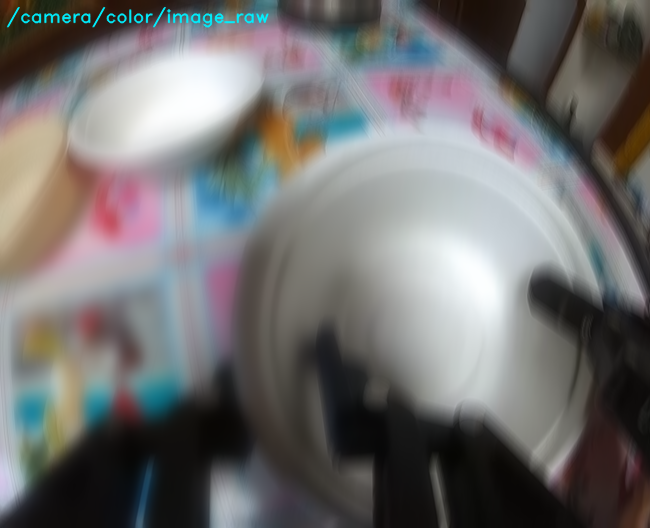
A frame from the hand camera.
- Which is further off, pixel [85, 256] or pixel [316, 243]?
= pixel [85, 256]
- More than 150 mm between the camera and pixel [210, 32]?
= yes
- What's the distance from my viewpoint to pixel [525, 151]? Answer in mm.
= 214
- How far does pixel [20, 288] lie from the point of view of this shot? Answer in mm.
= 139
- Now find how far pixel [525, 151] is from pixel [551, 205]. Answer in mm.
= 129
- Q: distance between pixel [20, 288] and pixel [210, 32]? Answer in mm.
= 339
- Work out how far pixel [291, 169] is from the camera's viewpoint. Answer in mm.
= 188
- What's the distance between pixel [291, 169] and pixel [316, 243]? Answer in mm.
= 85
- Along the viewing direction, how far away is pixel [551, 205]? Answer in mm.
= 121
